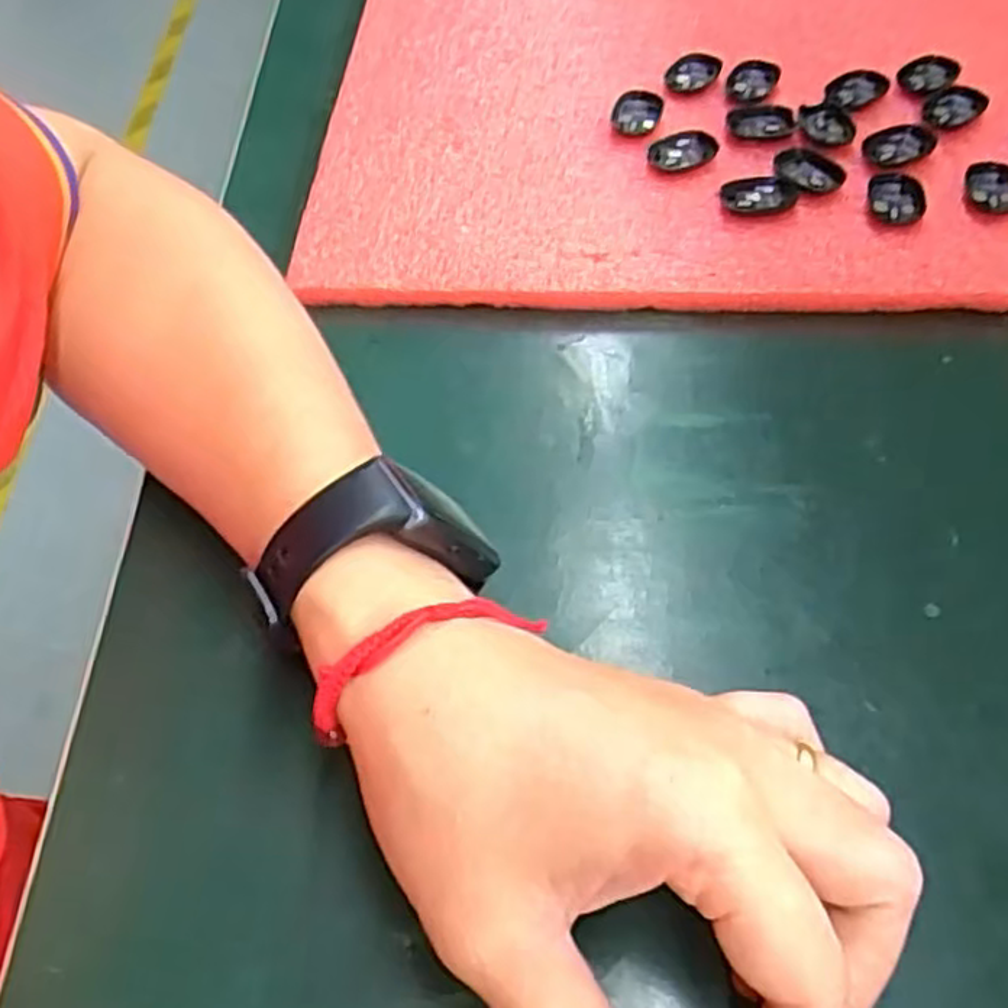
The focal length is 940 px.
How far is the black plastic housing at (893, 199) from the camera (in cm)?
34.8
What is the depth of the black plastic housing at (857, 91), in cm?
38.3
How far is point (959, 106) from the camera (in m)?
0.373
